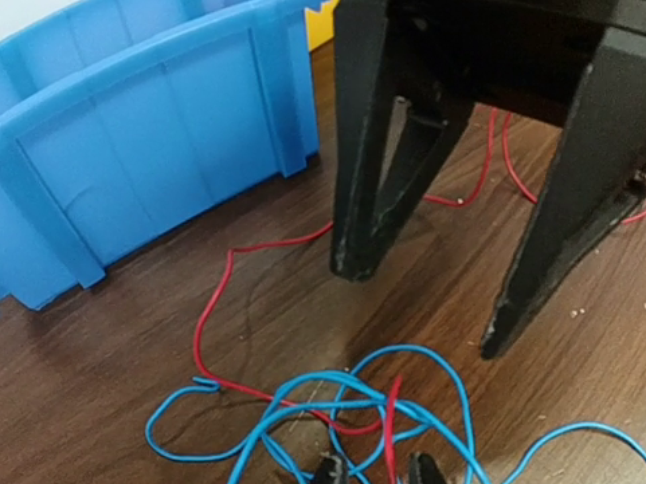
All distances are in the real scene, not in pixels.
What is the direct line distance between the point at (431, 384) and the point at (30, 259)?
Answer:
around 21.1cm
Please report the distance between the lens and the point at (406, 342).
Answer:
around 19.7cm
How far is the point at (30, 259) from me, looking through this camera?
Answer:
around 20.9cm
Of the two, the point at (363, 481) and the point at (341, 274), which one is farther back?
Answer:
the point at (363, 481)
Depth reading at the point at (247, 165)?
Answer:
around 25.8cm
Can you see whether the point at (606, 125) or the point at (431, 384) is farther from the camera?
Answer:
the point at (431, 384)
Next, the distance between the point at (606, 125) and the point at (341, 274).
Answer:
around 7.9cm
